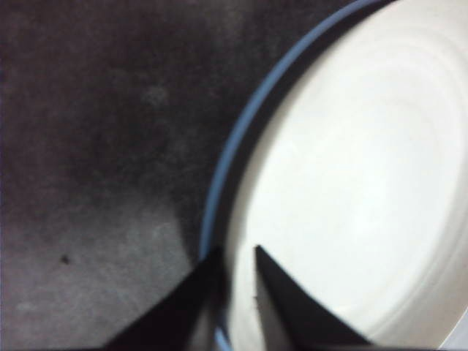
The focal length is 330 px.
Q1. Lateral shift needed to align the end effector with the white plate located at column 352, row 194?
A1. Right by 0.050m

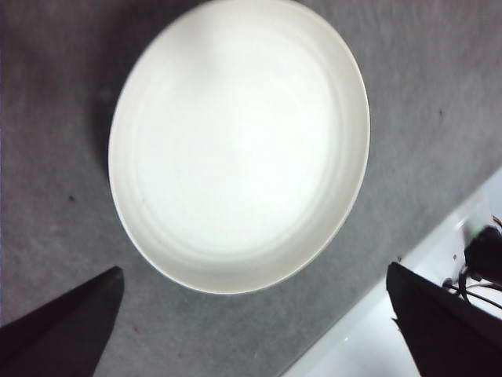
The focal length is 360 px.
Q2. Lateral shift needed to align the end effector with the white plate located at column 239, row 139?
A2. Left by 0.014m

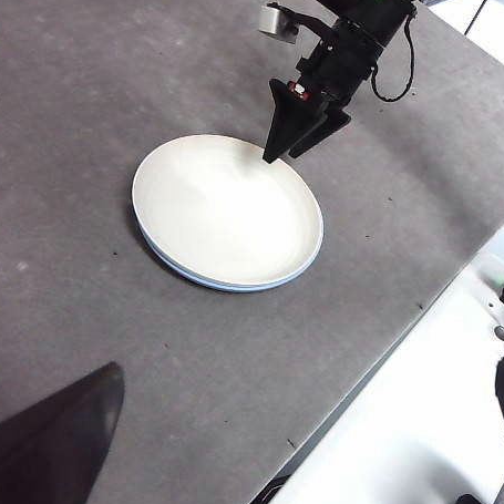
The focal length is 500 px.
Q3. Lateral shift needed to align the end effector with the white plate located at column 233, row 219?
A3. Left by 0.088m

